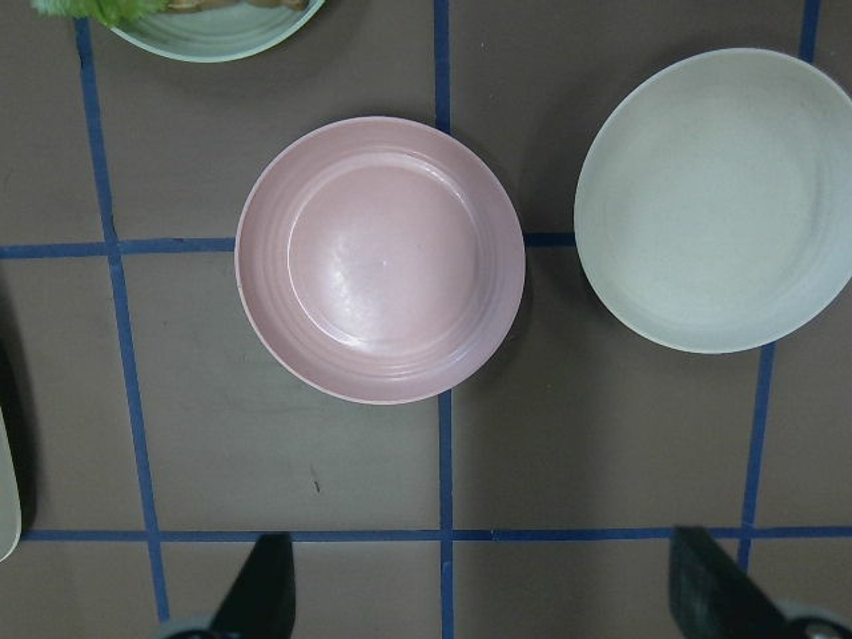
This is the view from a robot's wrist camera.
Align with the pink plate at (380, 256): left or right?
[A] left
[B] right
[A] left
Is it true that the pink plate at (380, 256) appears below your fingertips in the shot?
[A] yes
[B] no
[B] no
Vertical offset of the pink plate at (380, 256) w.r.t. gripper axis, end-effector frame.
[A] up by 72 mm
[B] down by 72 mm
[A] up by 72 mm
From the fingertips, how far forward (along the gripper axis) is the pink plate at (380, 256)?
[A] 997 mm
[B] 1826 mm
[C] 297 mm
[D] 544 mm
[C] 297 mm
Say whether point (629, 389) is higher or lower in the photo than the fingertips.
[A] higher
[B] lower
[A] higher
